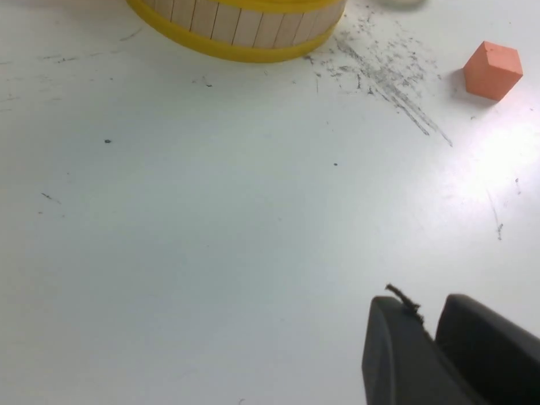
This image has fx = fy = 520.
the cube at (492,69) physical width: 4.8 centimetres.
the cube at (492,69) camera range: 46.9 centimetres.
